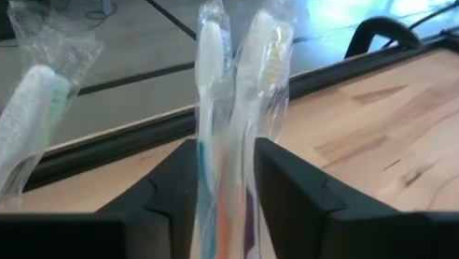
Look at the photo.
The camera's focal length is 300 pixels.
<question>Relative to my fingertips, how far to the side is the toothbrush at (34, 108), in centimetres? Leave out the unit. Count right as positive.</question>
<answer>-5.8</answer>
